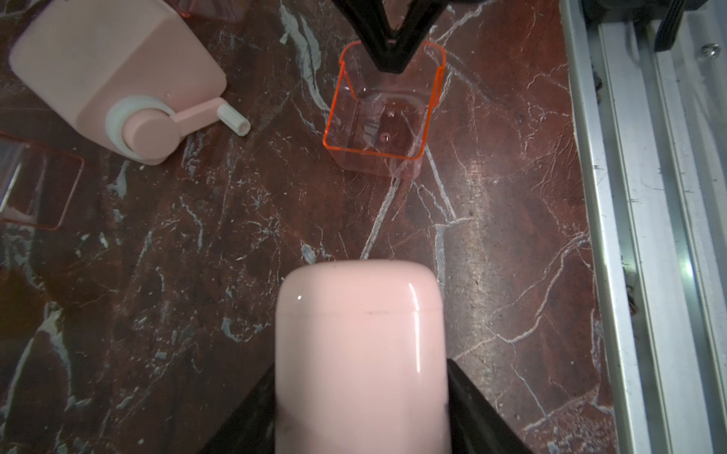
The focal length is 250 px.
What's the left-right separation from the fingertips to the pink sharpener seen at column 114, row 62? (Unit: inches) Answer in a sentence. -> The horizontal offset in the image from the tool tip to the pink sharpener seen at column 114, row 62 is 4.9 inches to the left.
Up or down in the image to point at the pink sharpener seen at column 114, row 62? Answer in a sentence. -> As shown by the wrist cam, the gripper reaches the pink sharpener seen at column 114, row 62 in aim by moving up.
find the forward offset of the pink sharpener seen at column 114, row 62 from the fingertips along the gripper's pointing direction
(Unit: inches) Answer in a sentence. -> For the fingertips to be even with the pink sharpener seen at column 114, row 62, the arm must advance 3.4 inches.
